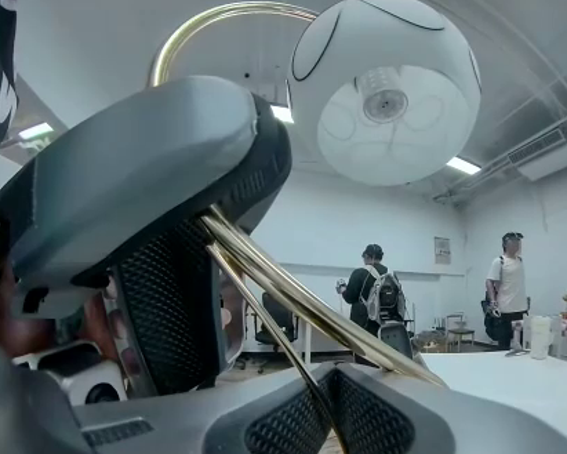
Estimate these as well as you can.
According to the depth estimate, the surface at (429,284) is 3.1 m from the camera.
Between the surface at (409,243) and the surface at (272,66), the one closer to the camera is the surface at (272,66).
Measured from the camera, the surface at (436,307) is 3.0 m away.
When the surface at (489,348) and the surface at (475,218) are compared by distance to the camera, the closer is the surface at (489,348).
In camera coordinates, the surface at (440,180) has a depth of 3.1 m.
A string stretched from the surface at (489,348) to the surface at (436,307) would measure 1.2 m.
